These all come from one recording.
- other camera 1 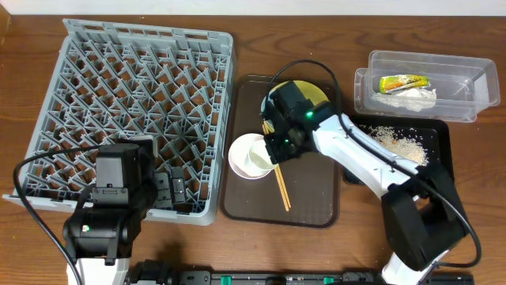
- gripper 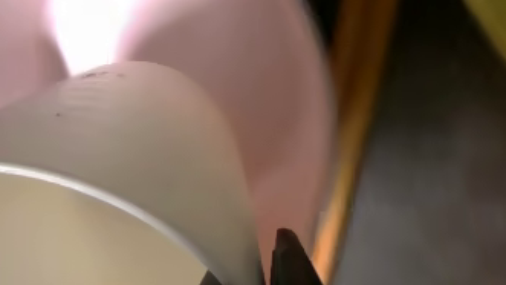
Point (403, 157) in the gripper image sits 145 mm from the camera.
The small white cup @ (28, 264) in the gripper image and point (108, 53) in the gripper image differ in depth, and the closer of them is the small white cup @ (28, 264) in the gripper image.
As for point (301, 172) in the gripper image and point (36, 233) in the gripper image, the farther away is point (301, 172) in the gripper image.
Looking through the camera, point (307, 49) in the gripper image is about 133 mm away.
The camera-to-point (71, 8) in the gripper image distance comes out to 147 mm.
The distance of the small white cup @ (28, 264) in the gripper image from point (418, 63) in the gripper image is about 110 mm.
